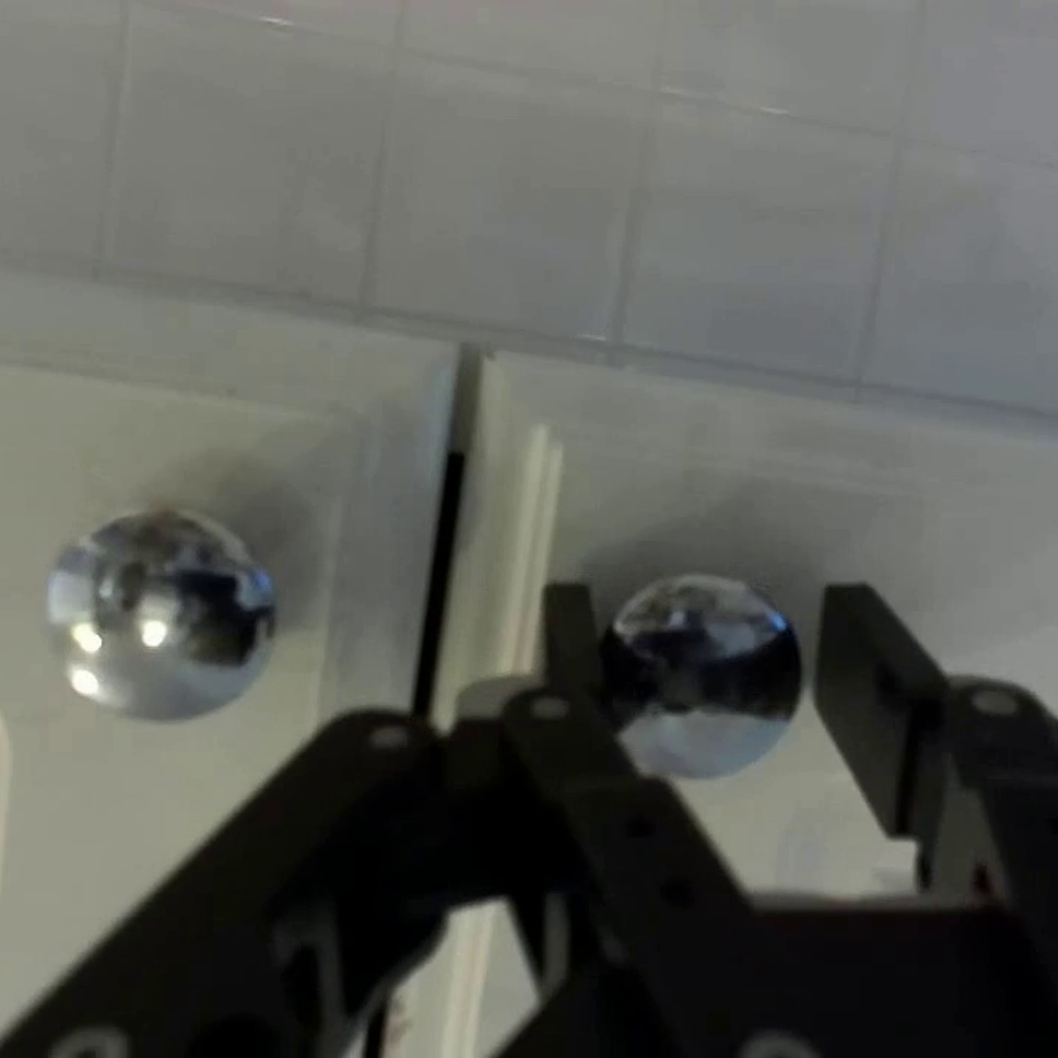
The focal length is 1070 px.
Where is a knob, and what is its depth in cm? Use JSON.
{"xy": [162, 597], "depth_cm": 15.1}
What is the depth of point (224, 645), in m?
0.154
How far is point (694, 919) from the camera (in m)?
0.084
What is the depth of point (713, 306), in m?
0.483
